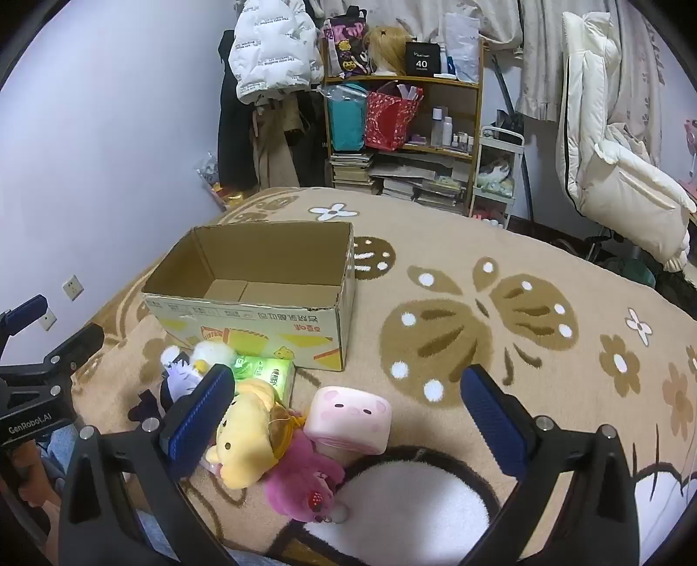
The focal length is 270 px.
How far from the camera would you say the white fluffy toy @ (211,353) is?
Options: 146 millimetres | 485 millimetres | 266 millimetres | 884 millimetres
266 millimetres
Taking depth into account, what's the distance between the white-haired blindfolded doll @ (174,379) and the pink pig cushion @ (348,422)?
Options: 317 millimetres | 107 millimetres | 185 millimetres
185 millimetres
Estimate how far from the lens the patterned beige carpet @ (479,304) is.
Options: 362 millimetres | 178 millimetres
362 millimetres
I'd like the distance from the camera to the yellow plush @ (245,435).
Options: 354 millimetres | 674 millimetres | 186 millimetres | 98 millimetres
186 millimetres
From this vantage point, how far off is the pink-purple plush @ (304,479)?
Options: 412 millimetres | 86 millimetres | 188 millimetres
188 millimetres
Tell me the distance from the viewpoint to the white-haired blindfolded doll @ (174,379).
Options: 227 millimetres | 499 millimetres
227 millimetres
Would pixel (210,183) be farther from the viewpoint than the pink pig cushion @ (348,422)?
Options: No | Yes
Yes
